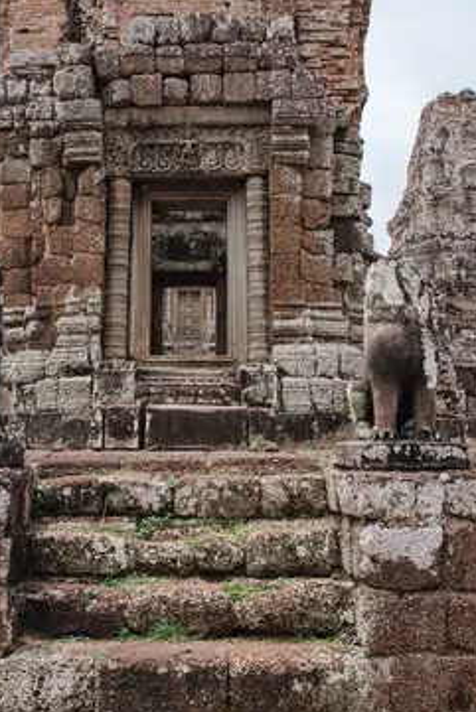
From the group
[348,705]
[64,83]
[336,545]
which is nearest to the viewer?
[348,705]

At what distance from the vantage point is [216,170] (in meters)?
9.54

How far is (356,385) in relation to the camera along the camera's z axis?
5126 millimetres

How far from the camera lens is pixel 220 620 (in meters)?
4.40

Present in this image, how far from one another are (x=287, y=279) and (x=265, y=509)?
14.8ft

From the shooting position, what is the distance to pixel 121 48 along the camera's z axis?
9311 mm

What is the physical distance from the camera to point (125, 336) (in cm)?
940

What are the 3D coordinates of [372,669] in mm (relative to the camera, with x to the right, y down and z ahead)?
(642, 1510, 4121)

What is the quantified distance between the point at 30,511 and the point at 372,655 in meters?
2.16

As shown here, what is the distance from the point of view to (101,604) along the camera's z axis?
172 inches

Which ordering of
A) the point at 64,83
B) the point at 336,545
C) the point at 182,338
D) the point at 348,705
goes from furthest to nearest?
the point at 182,338 → the point at 64,83 → the point at 336,545 → the point at 348,705

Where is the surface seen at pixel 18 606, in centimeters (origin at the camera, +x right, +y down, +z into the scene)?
(-114, 131, 433)

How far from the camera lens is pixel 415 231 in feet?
100

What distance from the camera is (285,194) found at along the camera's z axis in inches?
369

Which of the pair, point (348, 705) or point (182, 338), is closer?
point (348, 705)

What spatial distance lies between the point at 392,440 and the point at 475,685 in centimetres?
126

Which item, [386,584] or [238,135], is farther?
[238,135]

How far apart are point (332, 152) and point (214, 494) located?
18.7ft

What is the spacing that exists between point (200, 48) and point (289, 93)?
1.14 meters

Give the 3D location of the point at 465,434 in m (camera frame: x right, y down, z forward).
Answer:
(2.45, 0.85, 9.27)

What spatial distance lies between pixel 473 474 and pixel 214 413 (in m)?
3.94

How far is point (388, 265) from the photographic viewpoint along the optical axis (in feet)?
16.5

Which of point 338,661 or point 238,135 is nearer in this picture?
point 338,661
